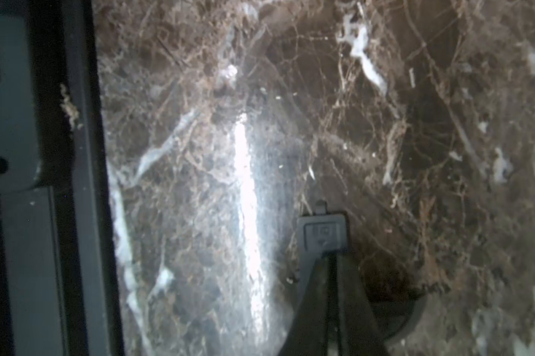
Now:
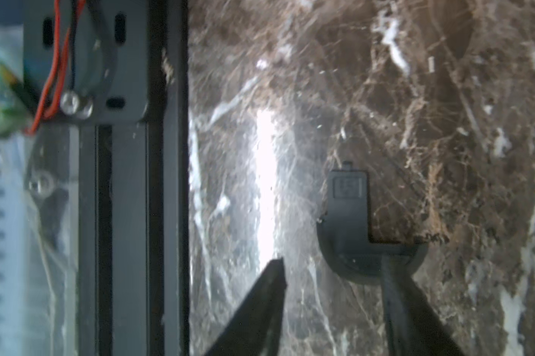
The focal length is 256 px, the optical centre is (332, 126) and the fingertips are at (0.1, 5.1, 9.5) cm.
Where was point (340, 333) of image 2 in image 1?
out of view
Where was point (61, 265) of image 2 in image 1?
out of view
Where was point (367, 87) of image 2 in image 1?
[337, 111]
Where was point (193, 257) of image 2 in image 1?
[131, 351]
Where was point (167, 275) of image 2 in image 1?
out of view
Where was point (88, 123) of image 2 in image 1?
out of view
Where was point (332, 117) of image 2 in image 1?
[296, 153]
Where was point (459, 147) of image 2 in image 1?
[453, 176]
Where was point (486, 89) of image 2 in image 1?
[478, 102]
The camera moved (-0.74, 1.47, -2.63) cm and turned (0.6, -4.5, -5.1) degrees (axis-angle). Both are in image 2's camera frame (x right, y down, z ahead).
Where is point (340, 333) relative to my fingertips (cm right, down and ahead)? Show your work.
In image 1: out of view, so can't triangulate
Estimated depth ~ 12.9 cm
Right of the camera ~ 0.4 cm
Down from the camera ~ 9.7 cm
From the fingertips = (right, down, depth) - fingertips = (0.4, 9.7, 12.9) - (0.1, 5.1, 9.5) = (0.3, 4.6, 3.4) cm
Would closing now pinch that exact spot? no
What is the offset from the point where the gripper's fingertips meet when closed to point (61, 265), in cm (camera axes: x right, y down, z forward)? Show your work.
In image 1: out of view, so can't triangulate
Estimated depth ~ 13.8 cm
Right of the camera ~ -14.7 cm
Down from the camera ~ 7.0 cm
From the fingertips = (right, down, depth) - fingertips = (-14.7, 7.0, 13.8) - (0.1, 5.1, 9.5) = (-14.8, 1.9, 4.3) cm
Would closing now pinch that exact spot? no
